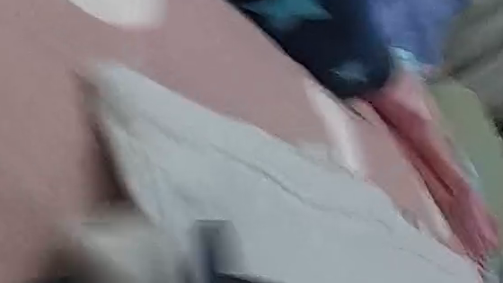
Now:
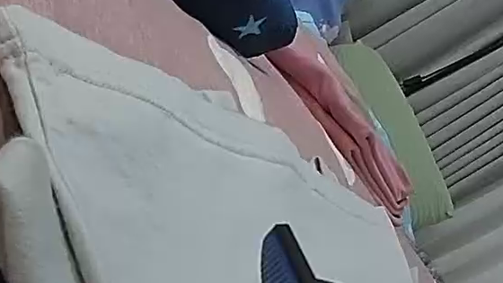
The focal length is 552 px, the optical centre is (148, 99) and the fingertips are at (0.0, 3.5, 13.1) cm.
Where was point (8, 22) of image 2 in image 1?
[118, 86]
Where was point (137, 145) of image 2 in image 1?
[235, 206]
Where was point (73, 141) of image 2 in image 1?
[173, 205]
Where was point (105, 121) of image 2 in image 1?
[205, 184]
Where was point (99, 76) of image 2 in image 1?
[202, 138]
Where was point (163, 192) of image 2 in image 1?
[257, 252]
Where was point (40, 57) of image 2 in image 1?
[146, 122]
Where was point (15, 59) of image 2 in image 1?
[122, 124]
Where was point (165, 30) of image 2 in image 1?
[267, 81]
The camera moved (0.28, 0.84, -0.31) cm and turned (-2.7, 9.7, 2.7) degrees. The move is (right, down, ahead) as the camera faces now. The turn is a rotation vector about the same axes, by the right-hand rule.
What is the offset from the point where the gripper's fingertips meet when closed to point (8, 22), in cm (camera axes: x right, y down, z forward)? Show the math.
Match in image 1: (118, 86)
Lens distortion: too large to triangulate
Depth by eye ≈ 15.5 cm
Right of the camera = (x − centre x) × depth ÷ focal length = (8 − 148) × 15.5 ÷ 552 = -3.9 cm
Down from the camera = (y − centre y) × depth ÷ focal length = (22 − 99) × 15.5 ÷ 552 = -2.2 cm
From the fingertips = (right, down, depth) − fingertips = (-3.9, -2.2, 15.5) − (0.0, 3.5, 13.1) = (-3.9, -5.7, 2.4) cm
Would the fingertips close on that exact spot? no
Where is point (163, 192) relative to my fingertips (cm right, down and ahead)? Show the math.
Match in image 1: (257, 252)
Lens distortion: too large to triangulate
Depth by eye ≈ 16.4 cm
Right of the camera = (x − centre x) × depth ÷ focal length = (163 − 148) × 16.4 ÷ 552 = 0.4 cm
Down from the camera = (y − centre y) × depth ÷ focal length = (192 − 99) × 16.4 ÷ 552 = 2.8 cm
From the fingertips = (right, down, depth) − fingertips = (0.4, 2.8, 16.4) − (0.0, 3.5, 13.1) = (0.4, -0.7, 3.3) cm
Would the fingertips close on that exact spot? no
